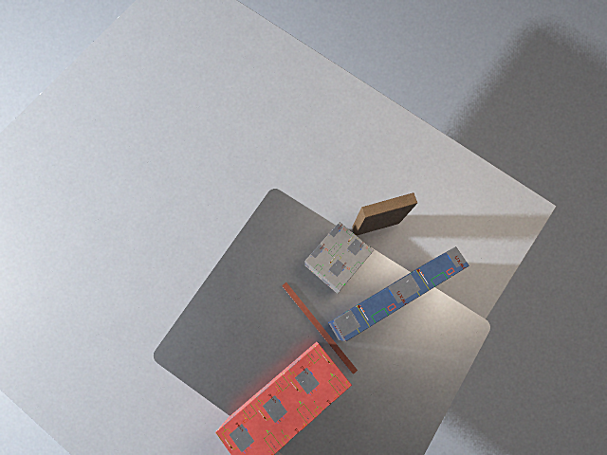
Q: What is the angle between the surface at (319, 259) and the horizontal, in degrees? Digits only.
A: 0
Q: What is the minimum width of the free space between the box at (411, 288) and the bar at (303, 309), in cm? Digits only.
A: 0.8
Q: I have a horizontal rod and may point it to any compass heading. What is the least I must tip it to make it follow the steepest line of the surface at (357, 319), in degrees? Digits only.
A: 0
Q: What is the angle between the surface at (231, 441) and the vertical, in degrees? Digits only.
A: 90
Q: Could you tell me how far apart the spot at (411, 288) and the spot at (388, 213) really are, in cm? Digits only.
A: 14.1
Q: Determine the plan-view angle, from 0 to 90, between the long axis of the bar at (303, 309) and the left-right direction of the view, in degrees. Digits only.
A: 51
